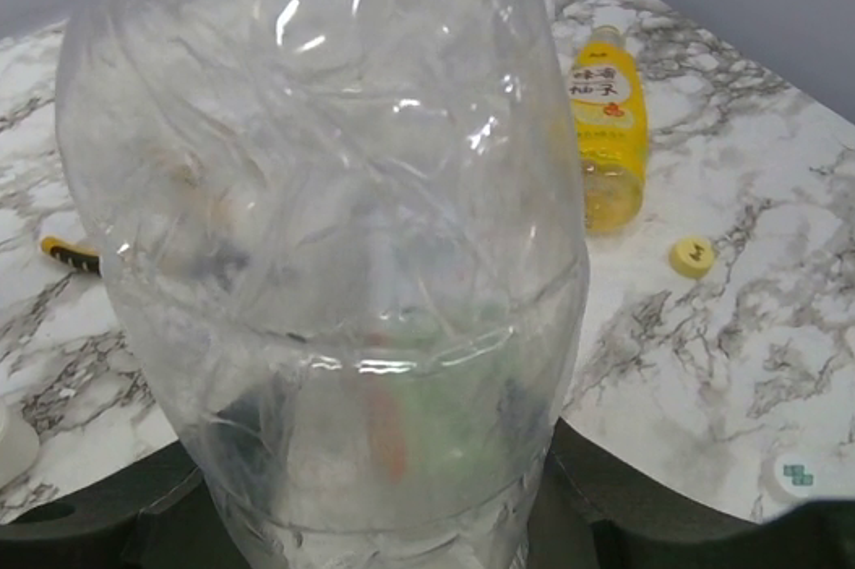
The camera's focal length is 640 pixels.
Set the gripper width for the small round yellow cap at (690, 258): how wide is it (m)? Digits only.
0.031

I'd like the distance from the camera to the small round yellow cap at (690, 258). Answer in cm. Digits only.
45.8

